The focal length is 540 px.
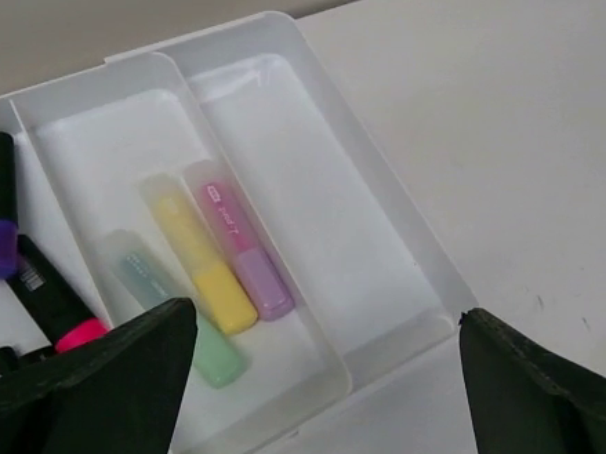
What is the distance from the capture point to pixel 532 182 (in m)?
0.421

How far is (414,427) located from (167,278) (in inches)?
7.08

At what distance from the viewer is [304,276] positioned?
361mm

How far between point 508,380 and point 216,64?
1.185 ft

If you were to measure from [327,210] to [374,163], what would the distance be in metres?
0.046

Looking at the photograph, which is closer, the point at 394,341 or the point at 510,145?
the point at 394,341

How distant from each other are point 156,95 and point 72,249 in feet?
0.413

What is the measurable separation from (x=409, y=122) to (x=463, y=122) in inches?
1.83

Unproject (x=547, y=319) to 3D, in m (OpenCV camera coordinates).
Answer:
(0.175, 0.066, 0.372)

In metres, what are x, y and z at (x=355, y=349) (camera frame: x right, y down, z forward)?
(0.034, 0.079, 0.344)

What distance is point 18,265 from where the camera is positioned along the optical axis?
32.8 cm

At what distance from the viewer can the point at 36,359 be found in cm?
30.5

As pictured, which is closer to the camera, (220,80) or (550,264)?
(550,264)

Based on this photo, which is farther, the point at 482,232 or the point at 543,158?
the point at 543,158

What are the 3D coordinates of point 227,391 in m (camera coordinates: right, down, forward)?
(-0.045, 0.098, 0.323)

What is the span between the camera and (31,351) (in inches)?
12.07

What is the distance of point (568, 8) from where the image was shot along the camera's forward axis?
1.686 feet

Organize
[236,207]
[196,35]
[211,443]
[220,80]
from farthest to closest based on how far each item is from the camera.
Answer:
1. [220,80]
2. [196,35]
3. [236,207]
4. [211,443]

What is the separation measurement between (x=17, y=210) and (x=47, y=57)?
0.102m

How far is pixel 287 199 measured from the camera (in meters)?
0.384

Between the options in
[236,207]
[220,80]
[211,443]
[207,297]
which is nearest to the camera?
[211,443]

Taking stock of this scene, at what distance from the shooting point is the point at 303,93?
0.423 m

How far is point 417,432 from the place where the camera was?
0.329 m
